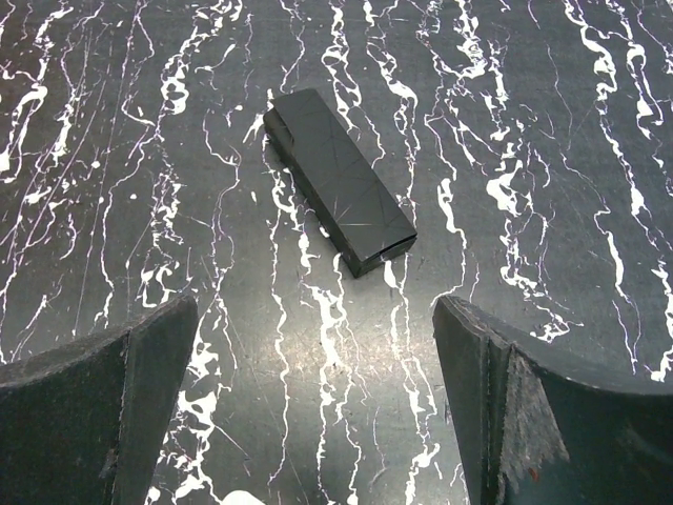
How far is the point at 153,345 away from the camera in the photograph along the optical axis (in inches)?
4.20

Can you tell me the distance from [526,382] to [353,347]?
24.0cm

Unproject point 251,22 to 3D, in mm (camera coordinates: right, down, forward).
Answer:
(-89, -242, 425)

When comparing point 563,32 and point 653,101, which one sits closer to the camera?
point 653,101

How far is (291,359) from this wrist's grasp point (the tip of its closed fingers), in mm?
176

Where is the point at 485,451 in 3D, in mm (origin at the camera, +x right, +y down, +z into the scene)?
(38, 50, 104)

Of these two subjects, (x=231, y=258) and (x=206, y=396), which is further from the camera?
(x=231, y=258)

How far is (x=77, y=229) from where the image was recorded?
33.9 cm

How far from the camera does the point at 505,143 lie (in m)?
0.389

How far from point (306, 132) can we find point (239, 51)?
147 millimetres

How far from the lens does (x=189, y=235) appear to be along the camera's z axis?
34.2 cm

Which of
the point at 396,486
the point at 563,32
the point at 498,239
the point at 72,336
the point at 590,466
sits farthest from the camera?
the point at 563,32

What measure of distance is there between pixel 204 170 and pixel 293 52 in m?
0.158

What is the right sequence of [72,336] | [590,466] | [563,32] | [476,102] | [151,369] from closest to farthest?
[590,466], [151,369], [72,336], [476,102], [563,32]

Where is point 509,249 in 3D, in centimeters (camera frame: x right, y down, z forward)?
(14.7, -0.6, 35.2)

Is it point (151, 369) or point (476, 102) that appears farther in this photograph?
point (476, 102)

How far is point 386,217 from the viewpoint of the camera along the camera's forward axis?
0.315 m

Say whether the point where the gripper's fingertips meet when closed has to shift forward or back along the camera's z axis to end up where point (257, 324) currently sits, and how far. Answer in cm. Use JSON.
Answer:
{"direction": "forward", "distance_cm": 17.1}

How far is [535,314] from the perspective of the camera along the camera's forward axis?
334 millimetres

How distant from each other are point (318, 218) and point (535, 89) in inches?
10.32

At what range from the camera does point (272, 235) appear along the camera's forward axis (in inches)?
13.63

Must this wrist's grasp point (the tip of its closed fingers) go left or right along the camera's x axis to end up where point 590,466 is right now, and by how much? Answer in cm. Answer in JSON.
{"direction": "right", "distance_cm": 4.9}

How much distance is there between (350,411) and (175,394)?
0.663 feet

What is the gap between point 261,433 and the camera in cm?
29.4

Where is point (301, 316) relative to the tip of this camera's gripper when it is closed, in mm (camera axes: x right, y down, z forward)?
(-20, 30, 175)

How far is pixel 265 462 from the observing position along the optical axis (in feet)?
0.944

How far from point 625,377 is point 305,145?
0.292 metres
